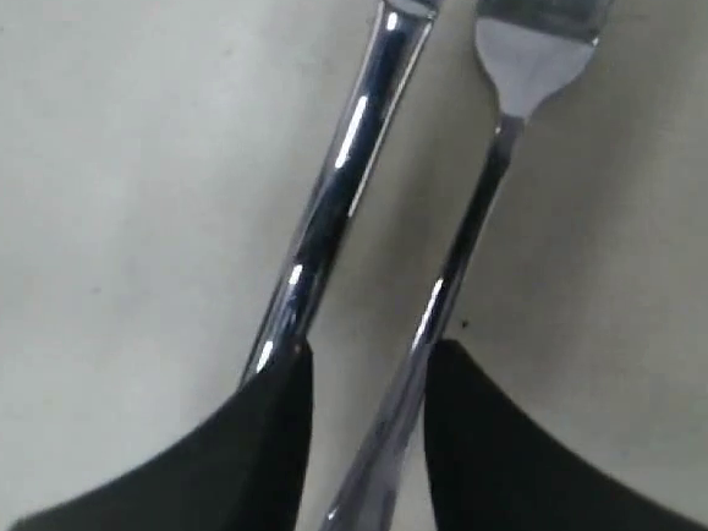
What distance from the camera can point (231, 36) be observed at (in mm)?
124

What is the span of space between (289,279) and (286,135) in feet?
0.110

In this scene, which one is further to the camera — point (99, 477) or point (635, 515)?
point (99, 477)

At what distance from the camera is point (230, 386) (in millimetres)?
152

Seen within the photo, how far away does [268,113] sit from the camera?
12.9cm

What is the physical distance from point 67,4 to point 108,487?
10.1cm

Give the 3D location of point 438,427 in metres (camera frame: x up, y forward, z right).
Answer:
(-0.028, 0.105, 0.014)

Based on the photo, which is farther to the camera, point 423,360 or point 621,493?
point 423,360

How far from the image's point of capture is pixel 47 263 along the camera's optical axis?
0.142 m

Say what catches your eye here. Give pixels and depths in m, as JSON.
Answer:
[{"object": "steel knife", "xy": [345, 165], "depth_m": 0.131}, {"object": "steel fork", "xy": [520, 60], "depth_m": 0.124}]

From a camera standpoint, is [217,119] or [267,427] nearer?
[267,427]

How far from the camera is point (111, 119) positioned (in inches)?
5.13

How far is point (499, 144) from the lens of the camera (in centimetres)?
13.0

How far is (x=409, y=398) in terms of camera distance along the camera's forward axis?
150mm

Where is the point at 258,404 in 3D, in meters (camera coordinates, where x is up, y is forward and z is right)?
(-0.020, 0.089, -0.014)

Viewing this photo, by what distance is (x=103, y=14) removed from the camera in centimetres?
12.3

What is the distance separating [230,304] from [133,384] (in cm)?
3.4

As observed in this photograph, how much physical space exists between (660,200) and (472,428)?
0.262 feet
